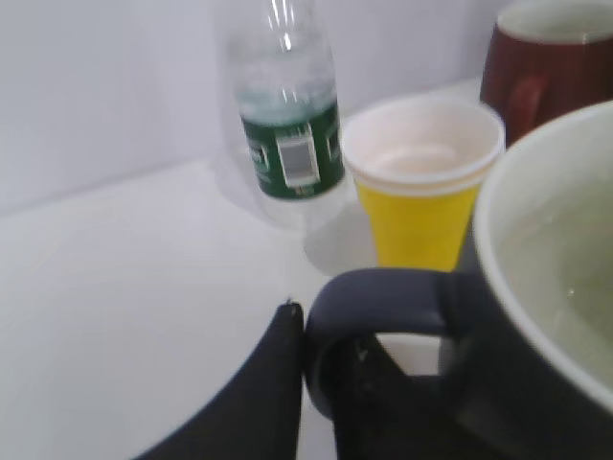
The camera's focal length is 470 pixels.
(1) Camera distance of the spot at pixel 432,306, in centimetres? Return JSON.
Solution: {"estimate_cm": 8.6}
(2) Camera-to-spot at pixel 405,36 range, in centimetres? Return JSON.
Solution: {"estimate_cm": 39.8}
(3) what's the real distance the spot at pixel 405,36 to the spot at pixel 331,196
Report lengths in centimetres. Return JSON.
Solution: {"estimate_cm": 18.6}
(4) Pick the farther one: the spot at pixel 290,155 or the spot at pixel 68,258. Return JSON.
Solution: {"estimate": "spot at pixel 68,258"}
